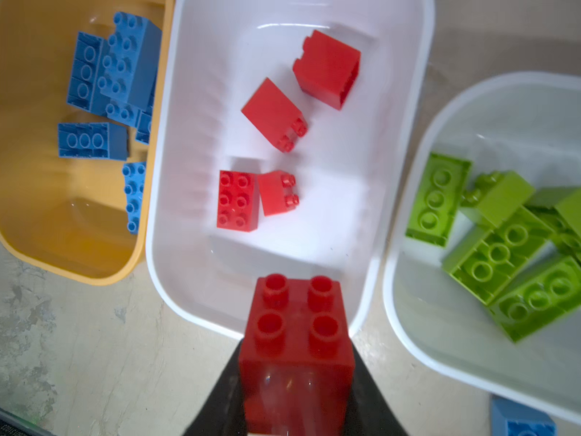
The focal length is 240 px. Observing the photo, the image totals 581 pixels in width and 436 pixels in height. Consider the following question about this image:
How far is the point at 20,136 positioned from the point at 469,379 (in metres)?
0.392

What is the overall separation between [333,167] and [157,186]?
139 millimetres

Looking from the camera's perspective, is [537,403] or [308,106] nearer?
[537,403]

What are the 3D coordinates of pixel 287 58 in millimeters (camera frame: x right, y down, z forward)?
(-3, -130, 211)

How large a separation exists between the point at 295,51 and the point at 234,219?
145 millimetres

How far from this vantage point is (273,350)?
0.229ft

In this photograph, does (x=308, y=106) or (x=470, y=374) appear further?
(x=308, y=106)

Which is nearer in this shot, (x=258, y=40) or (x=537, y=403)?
(x=537, y=403)

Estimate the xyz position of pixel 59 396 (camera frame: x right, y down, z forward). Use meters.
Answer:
(-0.285, 0.207, 0.310)

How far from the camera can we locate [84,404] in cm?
30.2

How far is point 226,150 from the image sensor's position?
23.0cm

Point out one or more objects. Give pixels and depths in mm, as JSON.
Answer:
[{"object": "mustard tub", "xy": [44, 226], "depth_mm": 245}, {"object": "short red brick", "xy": [296, 331], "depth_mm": 75}]

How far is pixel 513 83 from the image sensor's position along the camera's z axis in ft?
0.409

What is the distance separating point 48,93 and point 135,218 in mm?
140

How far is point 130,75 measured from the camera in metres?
0.197

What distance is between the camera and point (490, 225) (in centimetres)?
16.7

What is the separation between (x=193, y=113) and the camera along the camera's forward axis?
0.193 meters

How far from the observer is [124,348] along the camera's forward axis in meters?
0.281
